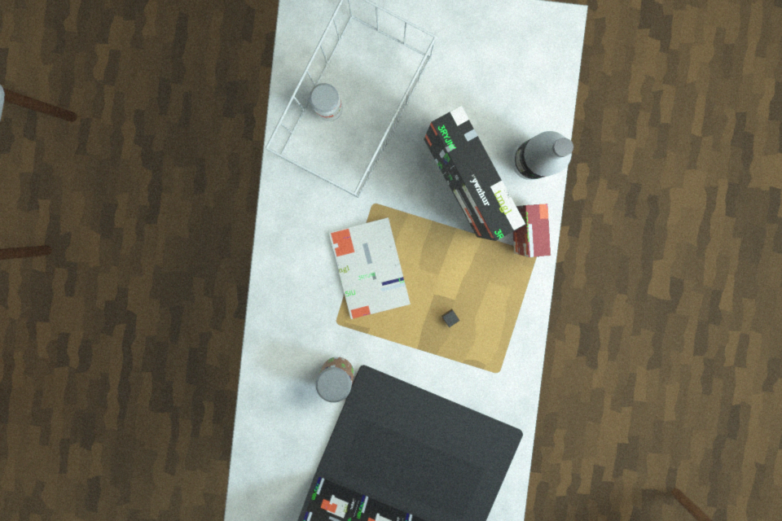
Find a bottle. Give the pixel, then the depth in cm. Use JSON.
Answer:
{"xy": [542, 155], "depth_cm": 136.9}

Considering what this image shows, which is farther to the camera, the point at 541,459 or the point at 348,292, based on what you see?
the point at 541,459

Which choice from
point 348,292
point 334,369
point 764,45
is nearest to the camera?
point 334,369

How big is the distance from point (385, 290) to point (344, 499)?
414 millimetres

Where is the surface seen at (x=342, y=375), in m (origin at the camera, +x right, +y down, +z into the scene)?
(-0.089, 0.211, 1.490)

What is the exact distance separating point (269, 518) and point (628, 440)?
1.147 m

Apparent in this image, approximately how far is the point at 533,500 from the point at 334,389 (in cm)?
107.2

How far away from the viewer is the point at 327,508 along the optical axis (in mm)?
1545

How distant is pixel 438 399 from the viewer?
1.603 meters

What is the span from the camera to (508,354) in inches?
63.44

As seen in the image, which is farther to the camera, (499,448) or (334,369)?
(499,448)

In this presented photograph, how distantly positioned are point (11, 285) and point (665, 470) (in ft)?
6.311

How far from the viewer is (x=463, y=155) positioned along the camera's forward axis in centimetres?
130.9

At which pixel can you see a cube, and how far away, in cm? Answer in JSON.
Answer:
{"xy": [450, 317], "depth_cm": 158.1}

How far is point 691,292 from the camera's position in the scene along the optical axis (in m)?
2.292

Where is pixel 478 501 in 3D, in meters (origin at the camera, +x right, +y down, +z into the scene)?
(0.174, 0.480, 1.614)

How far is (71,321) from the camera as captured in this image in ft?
7.521

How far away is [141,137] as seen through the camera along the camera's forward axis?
89.27 inches

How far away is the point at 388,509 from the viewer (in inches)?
62.89
